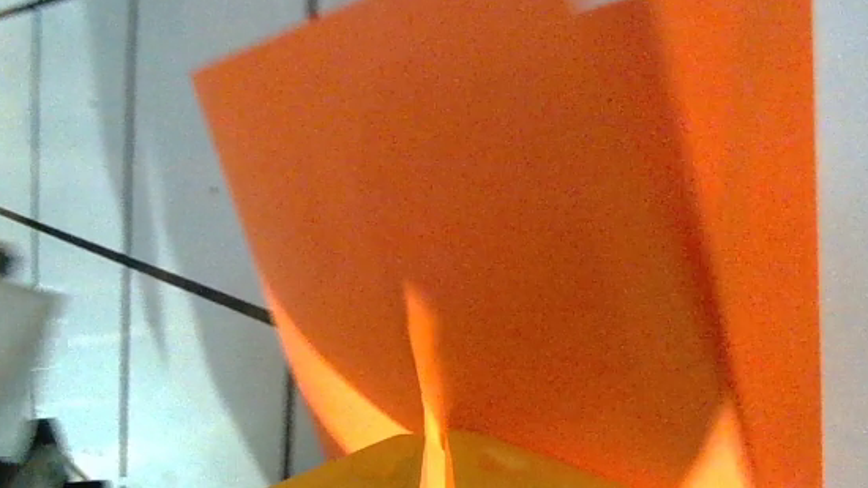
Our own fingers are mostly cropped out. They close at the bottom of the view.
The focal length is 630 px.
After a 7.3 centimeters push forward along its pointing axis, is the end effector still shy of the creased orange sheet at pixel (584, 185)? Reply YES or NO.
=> NO
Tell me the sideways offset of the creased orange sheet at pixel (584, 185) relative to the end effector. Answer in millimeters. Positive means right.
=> 25
